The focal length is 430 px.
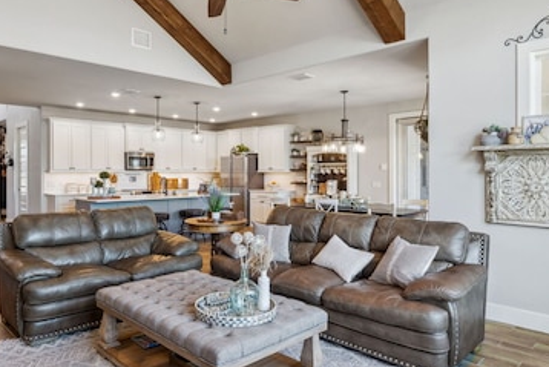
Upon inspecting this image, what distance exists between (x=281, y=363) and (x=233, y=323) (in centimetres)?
72

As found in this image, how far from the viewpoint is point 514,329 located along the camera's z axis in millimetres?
3972

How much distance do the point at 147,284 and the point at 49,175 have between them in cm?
619

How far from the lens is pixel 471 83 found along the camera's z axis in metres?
4.25

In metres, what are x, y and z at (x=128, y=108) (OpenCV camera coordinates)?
(-3.07, -1.56, 8.53)

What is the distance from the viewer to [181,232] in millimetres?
8290

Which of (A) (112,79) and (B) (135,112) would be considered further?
(B) (135,112)

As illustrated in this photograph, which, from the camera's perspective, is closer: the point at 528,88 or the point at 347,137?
the point at 528,88

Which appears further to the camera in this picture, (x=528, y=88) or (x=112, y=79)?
(x=112, y=79)

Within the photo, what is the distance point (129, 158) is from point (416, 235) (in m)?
6.83

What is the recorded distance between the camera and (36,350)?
9.93ft

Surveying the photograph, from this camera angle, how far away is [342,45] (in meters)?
5.06

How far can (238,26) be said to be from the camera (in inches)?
215

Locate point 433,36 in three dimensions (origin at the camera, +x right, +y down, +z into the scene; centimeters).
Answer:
(153, -146, 443)

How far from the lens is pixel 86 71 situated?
5317mm

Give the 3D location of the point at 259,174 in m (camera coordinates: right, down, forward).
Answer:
(-0.41, -0.22, 10.05)

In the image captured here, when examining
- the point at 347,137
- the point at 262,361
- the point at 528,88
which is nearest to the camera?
the point at 262,361

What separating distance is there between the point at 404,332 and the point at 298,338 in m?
0.85

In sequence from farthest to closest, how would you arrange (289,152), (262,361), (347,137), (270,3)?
(289,152), (347,137), (270,3), (262,361)

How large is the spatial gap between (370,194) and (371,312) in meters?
5.69

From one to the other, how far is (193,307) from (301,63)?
3.76 metres

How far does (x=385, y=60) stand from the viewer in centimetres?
535

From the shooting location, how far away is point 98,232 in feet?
14.1
